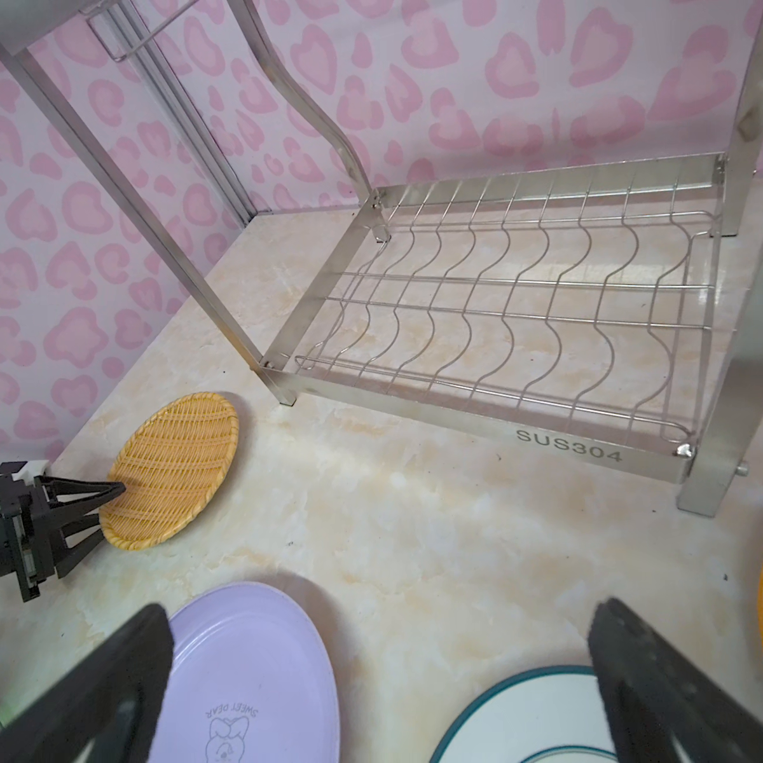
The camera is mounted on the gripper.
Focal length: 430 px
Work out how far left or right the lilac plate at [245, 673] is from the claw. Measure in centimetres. I'd say 9.7 cm to the left.
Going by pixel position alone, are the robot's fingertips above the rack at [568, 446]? No.
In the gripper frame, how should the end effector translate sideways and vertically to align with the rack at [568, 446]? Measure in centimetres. The gripper should go 13.0 cm to the right and 7.4 cm down.
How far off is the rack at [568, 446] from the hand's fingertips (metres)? It's 0.227 m.
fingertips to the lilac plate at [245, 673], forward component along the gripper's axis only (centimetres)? Approx. 13.7 cm.
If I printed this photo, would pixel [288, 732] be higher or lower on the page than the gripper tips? In the photo, pixel [288, 732] appears lower than the gripper tips.
